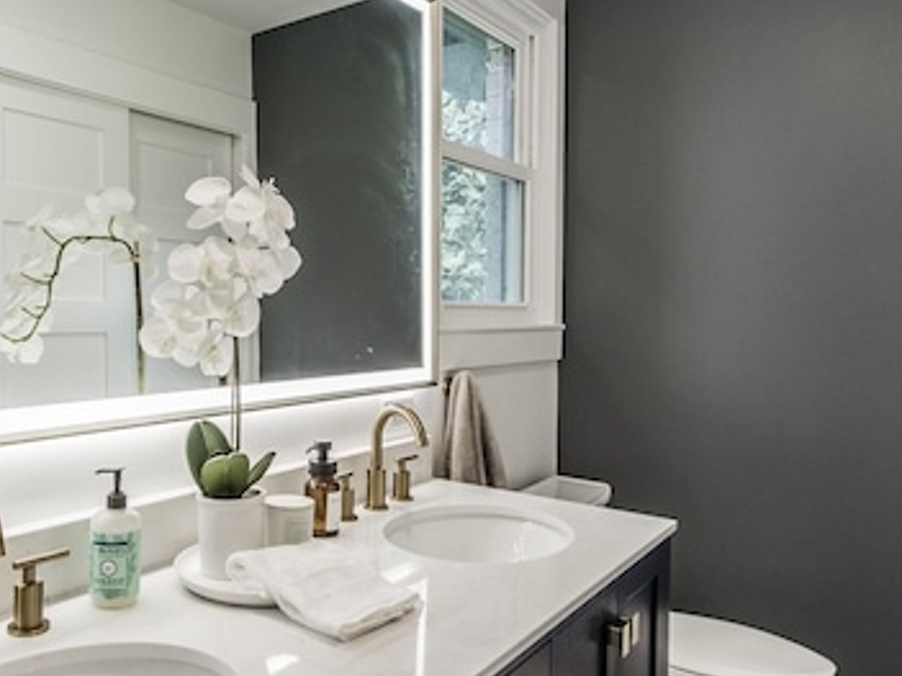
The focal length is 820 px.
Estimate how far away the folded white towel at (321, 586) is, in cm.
103.9
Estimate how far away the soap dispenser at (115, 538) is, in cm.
104.5
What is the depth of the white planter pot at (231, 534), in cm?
112.4
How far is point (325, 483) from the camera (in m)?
1.407
